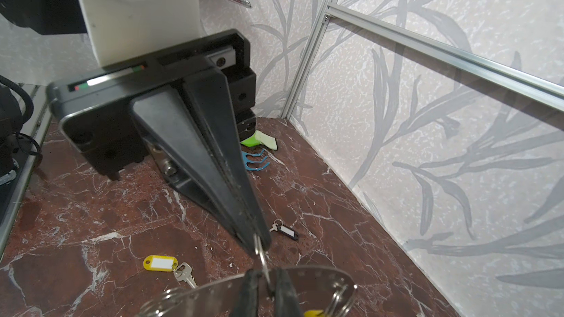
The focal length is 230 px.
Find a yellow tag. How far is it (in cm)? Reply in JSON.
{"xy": [155, 262], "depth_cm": 35.0}
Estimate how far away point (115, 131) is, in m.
0.108
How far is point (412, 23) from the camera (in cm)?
57.3
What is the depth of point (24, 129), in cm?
46.9
